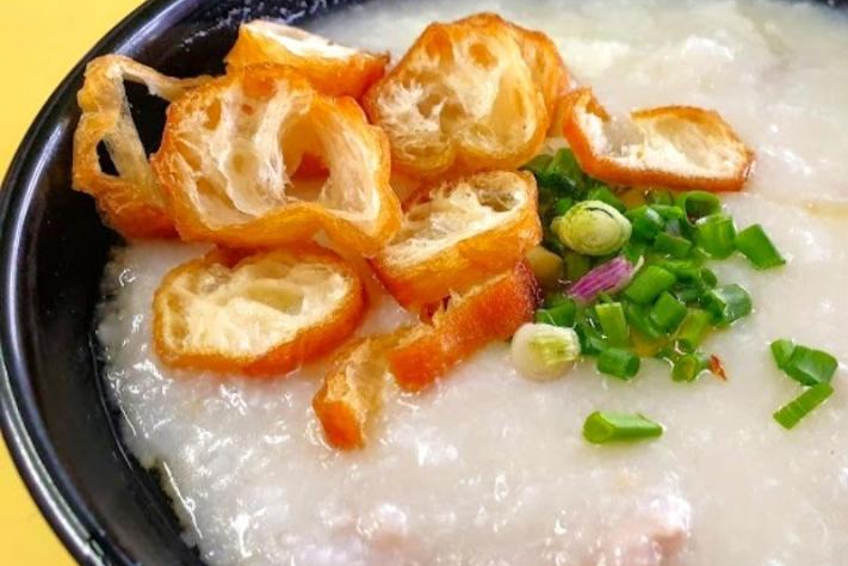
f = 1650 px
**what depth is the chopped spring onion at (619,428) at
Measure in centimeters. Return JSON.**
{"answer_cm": 24.0}

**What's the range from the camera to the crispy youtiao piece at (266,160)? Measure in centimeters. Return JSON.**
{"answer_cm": 26.1}

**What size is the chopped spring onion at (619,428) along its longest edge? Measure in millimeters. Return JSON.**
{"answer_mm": 11}

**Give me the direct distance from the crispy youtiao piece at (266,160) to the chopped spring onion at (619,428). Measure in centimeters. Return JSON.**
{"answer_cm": 7.2}

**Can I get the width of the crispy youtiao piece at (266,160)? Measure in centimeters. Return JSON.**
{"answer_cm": 3.8}

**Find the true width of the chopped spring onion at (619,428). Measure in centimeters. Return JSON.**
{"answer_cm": 0.4}

